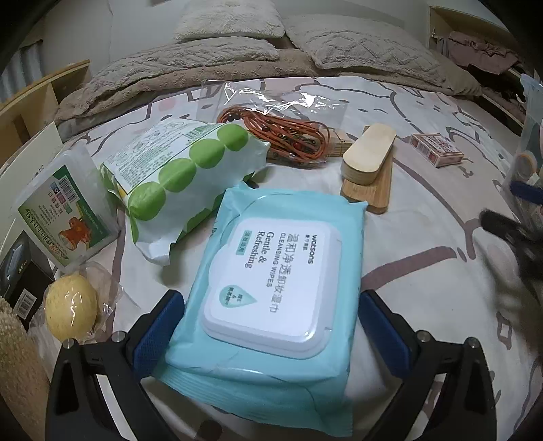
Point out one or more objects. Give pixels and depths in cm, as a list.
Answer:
- bed (424, 271): 11.2 cm
- wipes pack (272, 295): 8.7 cm

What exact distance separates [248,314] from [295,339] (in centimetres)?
2.2

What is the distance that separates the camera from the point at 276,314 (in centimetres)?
8.1

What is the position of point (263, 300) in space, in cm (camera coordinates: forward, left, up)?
(8.5, 0.3, -2.9)

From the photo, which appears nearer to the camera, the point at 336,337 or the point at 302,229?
the point at 336,337

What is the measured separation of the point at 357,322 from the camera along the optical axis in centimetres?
10.0

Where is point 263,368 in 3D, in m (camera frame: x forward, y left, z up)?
(0.068, 0.002, -0.052)

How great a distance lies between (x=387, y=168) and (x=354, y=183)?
0.053 m

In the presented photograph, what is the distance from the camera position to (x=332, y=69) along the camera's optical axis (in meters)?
0.477

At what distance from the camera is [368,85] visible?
0.380 metres

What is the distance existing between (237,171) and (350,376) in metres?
0.156

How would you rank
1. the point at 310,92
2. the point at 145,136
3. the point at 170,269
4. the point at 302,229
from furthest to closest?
the point at 310,92, the point at 145,136, the point at 170,269, the point at 302,229

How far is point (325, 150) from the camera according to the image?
185 millimetres

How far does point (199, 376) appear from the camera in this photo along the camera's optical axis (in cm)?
7.1

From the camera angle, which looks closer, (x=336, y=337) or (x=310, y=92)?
(x=336, y=337)

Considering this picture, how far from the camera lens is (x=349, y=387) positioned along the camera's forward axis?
7.8 centimetres

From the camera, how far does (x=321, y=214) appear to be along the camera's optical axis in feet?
0.390

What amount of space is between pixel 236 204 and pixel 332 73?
0.635 metres
